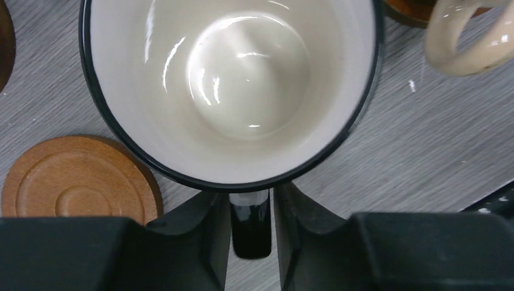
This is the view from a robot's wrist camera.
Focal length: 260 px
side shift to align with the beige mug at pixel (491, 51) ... 9.2 cm right
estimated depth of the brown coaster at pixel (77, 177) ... 18.0 cm
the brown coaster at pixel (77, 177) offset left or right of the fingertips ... 12.2 cm left
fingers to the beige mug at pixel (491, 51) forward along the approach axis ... 0.9 cm
